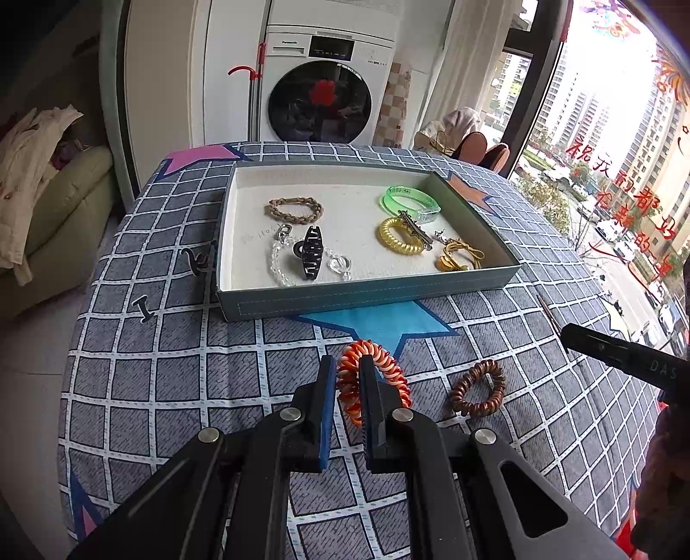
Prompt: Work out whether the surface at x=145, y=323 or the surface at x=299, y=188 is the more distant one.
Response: The surface at x=299, y=188.

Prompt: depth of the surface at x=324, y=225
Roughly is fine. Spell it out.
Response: Twenty-seven centimetres.

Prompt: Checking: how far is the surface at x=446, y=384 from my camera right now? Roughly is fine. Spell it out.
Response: Eighteen centimetres.

